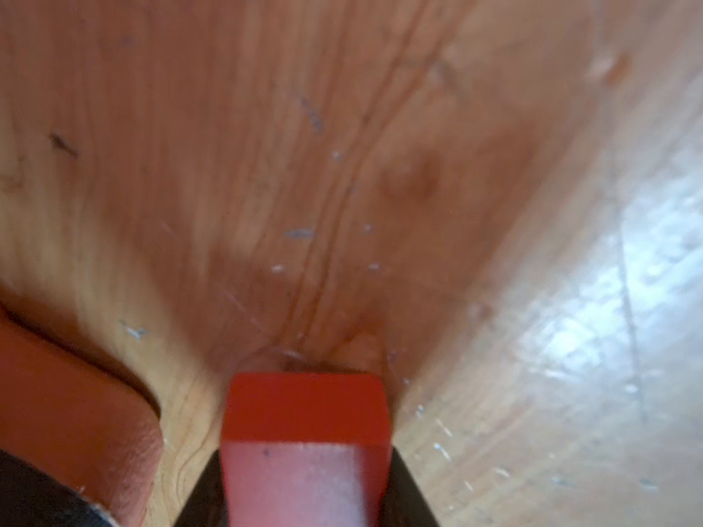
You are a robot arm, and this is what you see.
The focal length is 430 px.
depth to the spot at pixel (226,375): 0.107 m
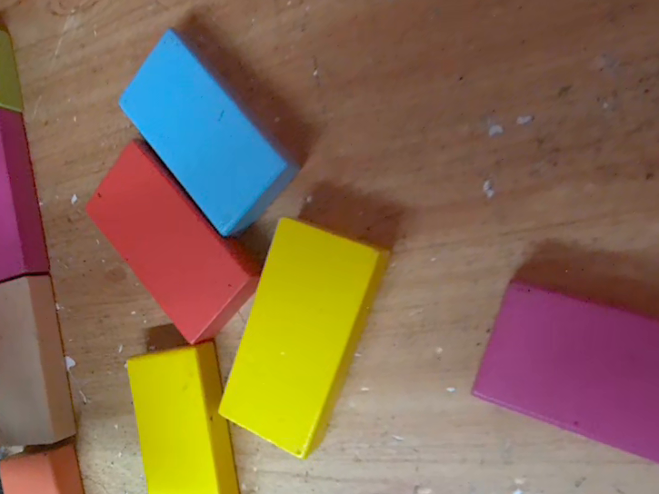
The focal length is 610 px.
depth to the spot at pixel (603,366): 0.160 m
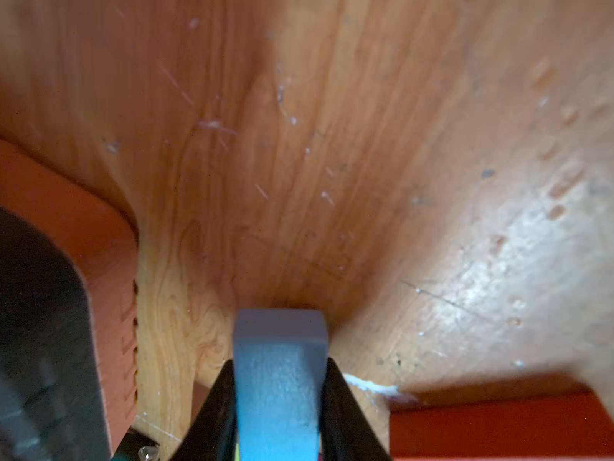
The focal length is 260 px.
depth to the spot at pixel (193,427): 0.063 m
